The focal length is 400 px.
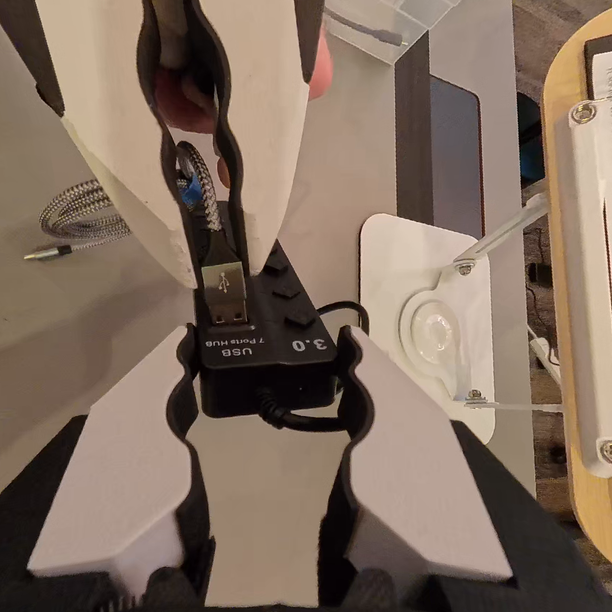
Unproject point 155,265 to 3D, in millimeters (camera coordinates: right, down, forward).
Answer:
(-118, -28, 304)

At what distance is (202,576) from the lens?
0.832ft

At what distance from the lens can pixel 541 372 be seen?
1.721 m

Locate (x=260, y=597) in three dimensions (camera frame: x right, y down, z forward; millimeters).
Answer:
(-36, 228, 275)

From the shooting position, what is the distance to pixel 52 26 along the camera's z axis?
107 mm

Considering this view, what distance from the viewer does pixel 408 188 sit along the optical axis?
0.444m

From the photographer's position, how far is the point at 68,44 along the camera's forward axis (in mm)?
108

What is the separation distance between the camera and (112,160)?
0.111m

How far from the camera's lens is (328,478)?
32.6 centimetres

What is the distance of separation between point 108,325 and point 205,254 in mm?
190

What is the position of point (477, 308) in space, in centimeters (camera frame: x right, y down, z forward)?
(17.8, 0.8, 44.6)

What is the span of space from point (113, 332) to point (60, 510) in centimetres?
23.8

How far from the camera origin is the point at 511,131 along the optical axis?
21.44 inches

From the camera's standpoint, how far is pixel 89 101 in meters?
0.109

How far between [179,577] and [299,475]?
282 millimetres

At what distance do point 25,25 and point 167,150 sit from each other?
43 mm
